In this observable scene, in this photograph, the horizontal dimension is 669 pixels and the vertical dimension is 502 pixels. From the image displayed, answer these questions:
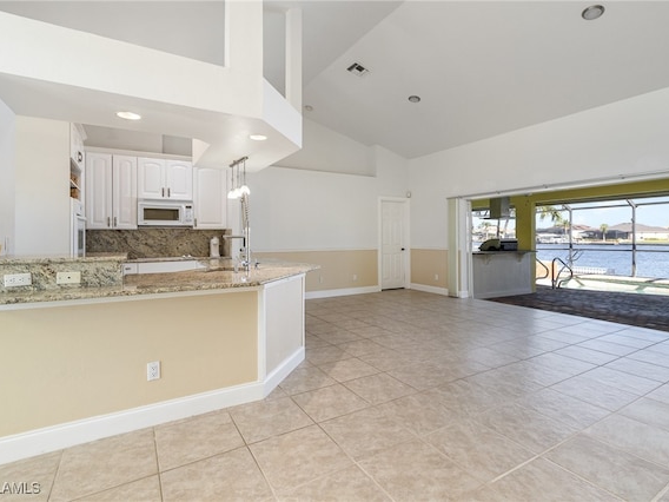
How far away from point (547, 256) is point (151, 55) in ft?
37.3

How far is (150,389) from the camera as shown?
2.21 m

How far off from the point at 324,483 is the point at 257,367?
3.55ft

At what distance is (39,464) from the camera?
5.98 ft

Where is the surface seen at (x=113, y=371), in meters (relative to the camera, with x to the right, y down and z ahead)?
(-1.37, 0.75, 2.10)

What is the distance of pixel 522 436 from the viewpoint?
2.07 meters

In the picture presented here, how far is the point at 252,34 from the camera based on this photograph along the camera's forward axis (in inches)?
95.1

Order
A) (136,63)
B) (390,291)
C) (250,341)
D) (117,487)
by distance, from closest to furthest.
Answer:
1. (117,487)
2. (136,63)
3. (250,341)
4. (390,291)

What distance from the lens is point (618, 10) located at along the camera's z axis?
3189 mm

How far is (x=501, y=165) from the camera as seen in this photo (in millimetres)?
5780

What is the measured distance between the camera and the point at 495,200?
7850mm

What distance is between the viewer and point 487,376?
2964 mm

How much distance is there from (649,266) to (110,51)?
50.4 feet

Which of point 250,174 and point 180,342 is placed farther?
point 250,174

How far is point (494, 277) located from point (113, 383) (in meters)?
7.00

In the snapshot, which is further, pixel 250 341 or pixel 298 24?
pixel 298 24

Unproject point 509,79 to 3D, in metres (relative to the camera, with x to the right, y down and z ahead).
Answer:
(2.32, -2.27, 4.45)

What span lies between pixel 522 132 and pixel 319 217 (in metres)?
3.81

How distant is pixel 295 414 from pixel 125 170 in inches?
169

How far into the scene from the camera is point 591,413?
7.69 feet

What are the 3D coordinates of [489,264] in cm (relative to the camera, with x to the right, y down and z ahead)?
(329, 29, 712)

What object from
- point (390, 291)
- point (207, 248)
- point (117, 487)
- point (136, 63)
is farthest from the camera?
point (390, 291)

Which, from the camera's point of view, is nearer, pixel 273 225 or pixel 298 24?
pixel 298 24
